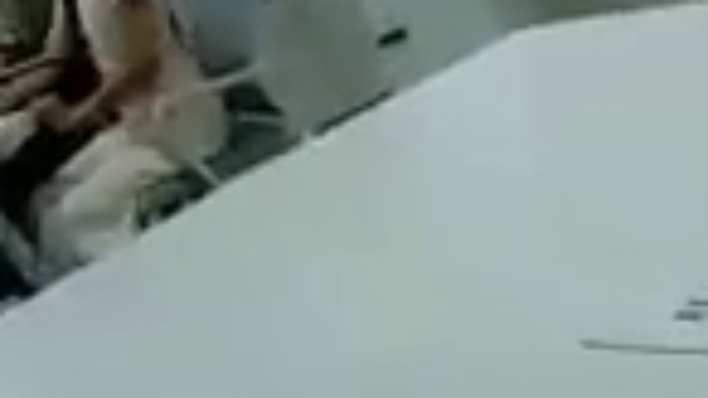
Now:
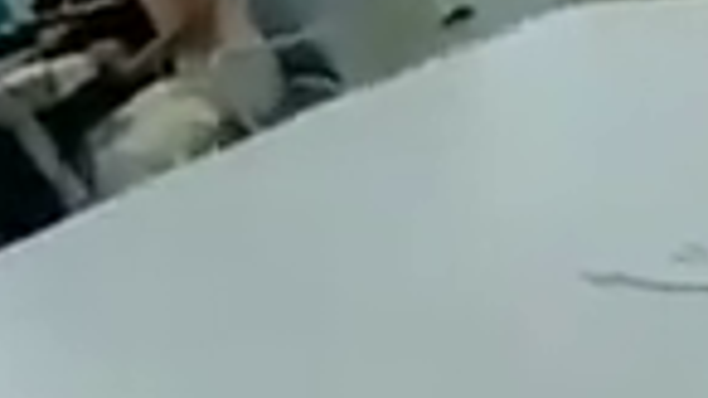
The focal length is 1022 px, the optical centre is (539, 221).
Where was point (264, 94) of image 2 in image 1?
[210, 136]
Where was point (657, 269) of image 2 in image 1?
[655, 331]
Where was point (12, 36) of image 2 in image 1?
out of view
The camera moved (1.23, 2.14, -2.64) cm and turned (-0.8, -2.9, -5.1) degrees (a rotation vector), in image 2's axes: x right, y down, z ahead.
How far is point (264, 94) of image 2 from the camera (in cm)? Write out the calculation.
In image 1: (210, 136)
Lens distortion: too large to triangulate
Estimated depth ≈ 218.7 cm
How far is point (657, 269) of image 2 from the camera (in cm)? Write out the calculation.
In image 1: (655, 331)
Lens distortion: small
With the camera's turn undone = (655, 331) rotated by (0.8, 2.9, 5.1) degrees = (698, 330)
Disparity in y = 330 − 269 = 61 px
Pixels from centre = 330 − 221 = 109 px
Depth = (focal length × move down − pixels from centre × move ahead) / disparity = (1022 × 2.14 − 109 × (-2.64)) / 61 = (2187.08 − (-287.76)) / 61 = 2474.84 / 61 = 40.6 cm
